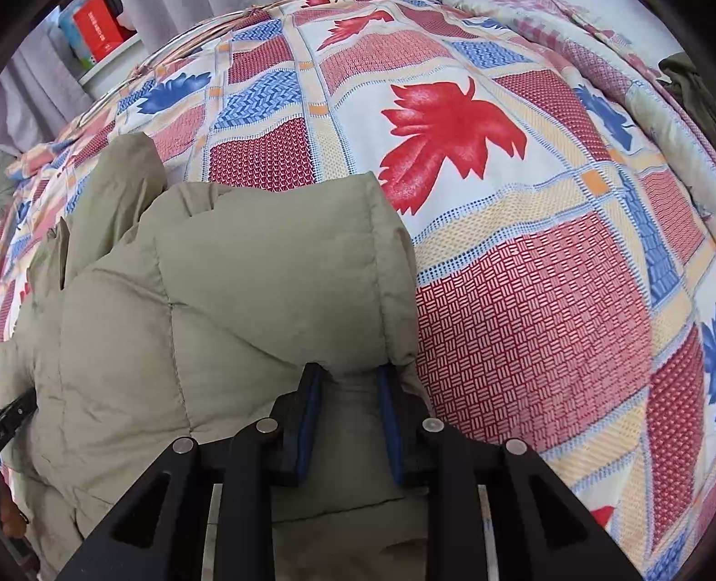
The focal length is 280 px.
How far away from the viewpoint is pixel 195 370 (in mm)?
94

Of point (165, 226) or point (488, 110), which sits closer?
point (165, 226)

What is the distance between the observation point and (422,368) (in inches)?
4.53

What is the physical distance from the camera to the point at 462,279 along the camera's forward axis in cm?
12.3

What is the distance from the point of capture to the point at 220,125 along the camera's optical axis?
223 millimetres

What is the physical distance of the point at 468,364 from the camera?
0.356 feet

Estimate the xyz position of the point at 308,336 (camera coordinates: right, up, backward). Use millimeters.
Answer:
(-18, -16, -98)

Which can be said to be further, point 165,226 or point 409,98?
point 409,98

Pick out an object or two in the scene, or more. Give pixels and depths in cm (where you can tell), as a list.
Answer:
- jacket (248, 283): 10.0 cm
- red box (99, 31)

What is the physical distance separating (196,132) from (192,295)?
0.783 ft

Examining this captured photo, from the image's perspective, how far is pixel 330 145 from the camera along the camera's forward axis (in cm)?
19.2

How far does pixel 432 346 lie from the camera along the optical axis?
11.7 centimetres

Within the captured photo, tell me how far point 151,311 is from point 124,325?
16 millimetres

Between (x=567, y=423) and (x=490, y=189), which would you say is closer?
(x=567, y=423)

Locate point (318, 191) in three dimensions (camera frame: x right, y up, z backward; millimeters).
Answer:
(-16, 42, -113)

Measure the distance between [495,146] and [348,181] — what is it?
106mm

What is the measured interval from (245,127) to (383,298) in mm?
227

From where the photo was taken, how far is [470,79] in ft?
0.590
